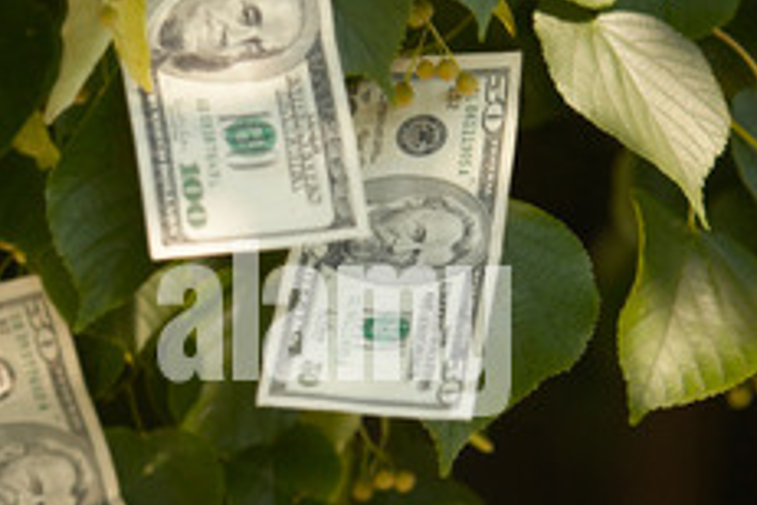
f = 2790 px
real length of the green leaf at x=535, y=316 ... 9 centimetres.
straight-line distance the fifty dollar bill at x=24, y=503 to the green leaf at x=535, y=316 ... 20 centimetres.
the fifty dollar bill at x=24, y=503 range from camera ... 97 centimetres.
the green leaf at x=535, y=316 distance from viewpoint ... 89 centimetres.
